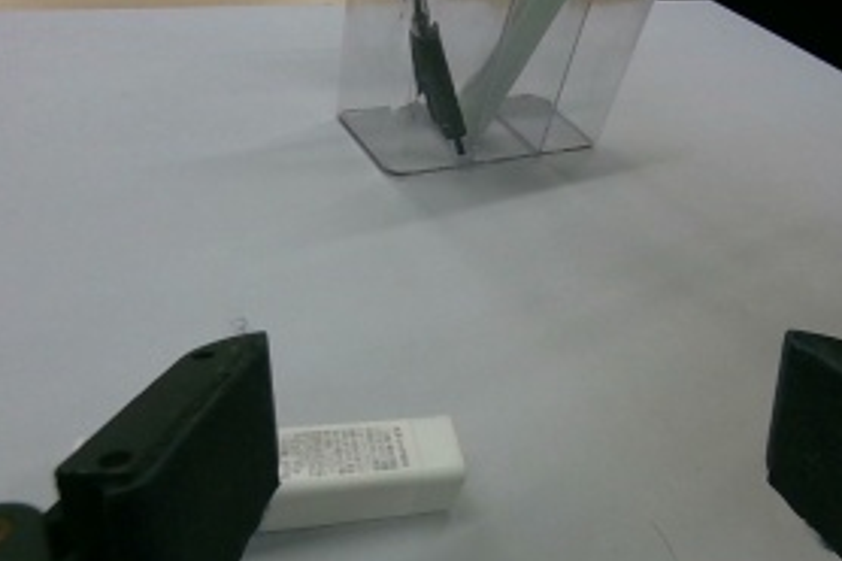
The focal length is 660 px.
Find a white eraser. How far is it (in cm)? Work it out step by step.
Pixel: (361, 468)
Endpoints: (354, 423), (366, 519)
Apparent size = sqrt((366 - 354)**2 + (519 - 423)**2) = 97 px
True size ~ 2.4 cm
Depth = focal length * true size / apparent size = 660 * 2.4 / 97 = 16.3 cm
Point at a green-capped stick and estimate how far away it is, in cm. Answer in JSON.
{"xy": [543, 4], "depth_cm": 26.3}
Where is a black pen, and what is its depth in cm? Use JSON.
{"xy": [437, 80], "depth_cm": 26.3}
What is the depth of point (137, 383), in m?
0.184
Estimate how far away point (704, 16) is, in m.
0.589
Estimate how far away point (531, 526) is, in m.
0.180
